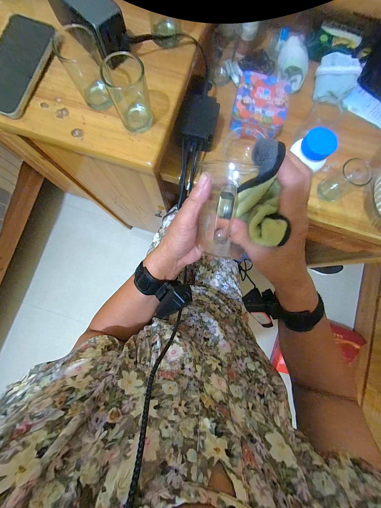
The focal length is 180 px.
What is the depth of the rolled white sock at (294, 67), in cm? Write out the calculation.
Edges: (294, 34), (292, 93)
Real size ~ 12.4 cm
Size in the image = sqrt((294 - 292)**2 + (93 - 34)**2) = 59 px
Depth = focal length * real size / size in the image = 180 * 12.4 / 59 = 37.8 cm
